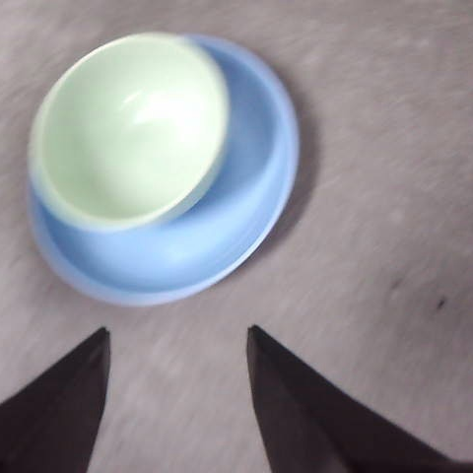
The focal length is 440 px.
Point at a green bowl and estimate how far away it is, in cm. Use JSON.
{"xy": [127, 137], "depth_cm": 34.2}
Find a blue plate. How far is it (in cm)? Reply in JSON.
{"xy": [161, 263], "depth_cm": 31.4}
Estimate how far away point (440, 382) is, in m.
0.238
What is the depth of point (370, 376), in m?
0.251
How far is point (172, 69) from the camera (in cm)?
30.3
